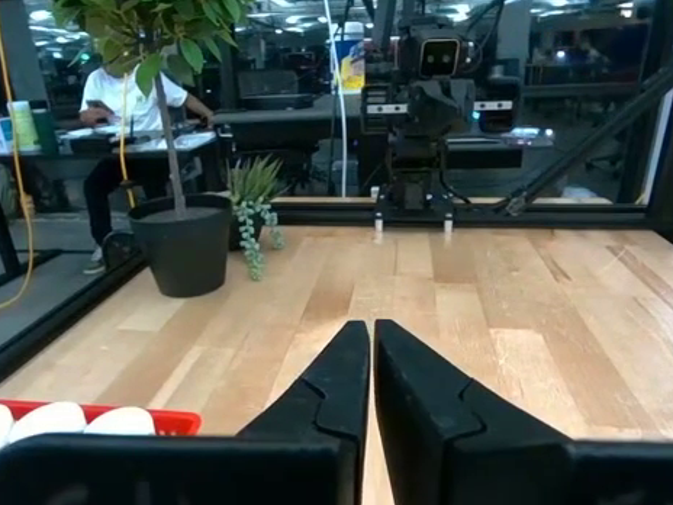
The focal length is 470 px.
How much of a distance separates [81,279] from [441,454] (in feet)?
9.230

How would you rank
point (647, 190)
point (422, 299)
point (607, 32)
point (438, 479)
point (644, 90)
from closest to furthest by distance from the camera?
point (438, 479)
point (422, 299)
point (644, 90)
point (647, 190)
point (607, 32)

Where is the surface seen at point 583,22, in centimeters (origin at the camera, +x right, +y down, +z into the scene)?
(130.5, -121.8, 254.6)

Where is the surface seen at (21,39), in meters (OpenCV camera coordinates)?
(-2.206, -1.485, 3.176)

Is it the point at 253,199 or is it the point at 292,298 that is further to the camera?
the point at 253,199

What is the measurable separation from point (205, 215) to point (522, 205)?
475 mm

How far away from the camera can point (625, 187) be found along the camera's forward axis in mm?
726

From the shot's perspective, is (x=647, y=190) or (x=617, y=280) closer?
(x=617, y=280)

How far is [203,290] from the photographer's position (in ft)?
1.760

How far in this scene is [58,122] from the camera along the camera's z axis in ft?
7.362

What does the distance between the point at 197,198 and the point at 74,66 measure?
3.397 metres

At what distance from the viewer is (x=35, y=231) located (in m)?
3.025

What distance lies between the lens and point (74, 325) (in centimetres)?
47.8

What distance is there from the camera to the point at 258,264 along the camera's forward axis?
23.50 inches

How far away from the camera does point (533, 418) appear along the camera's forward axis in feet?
0.210

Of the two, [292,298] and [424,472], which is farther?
[292,298]

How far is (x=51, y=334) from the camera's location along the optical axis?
44.7 cm

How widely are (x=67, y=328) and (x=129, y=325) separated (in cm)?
6.3

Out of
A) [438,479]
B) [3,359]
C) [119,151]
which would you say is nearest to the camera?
[438,479]

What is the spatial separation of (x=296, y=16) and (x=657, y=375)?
2.501m

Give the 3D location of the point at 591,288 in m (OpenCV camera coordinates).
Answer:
(0.281, 0.040, 0.530)

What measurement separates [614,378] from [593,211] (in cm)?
41.6

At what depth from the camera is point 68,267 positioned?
263.9cm
